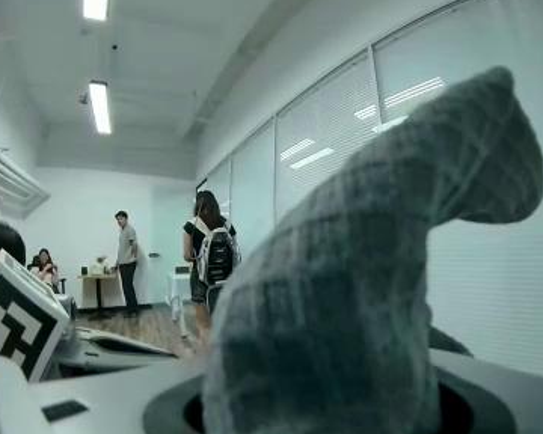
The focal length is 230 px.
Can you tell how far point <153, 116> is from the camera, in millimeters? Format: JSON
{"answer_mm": 3875}
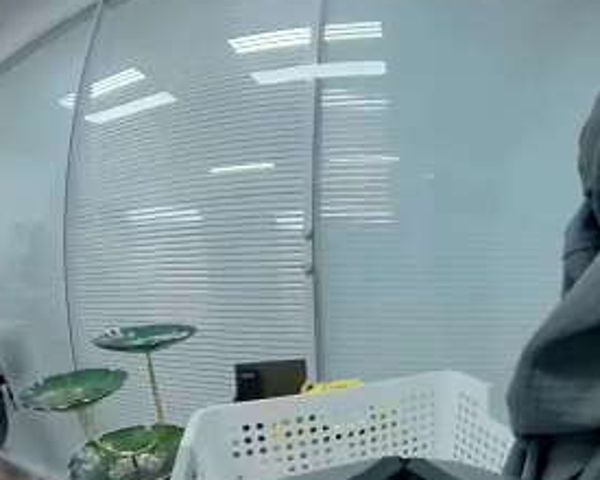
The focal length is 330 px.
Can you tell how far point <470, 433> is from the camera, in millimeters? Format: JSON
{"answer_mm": 333}
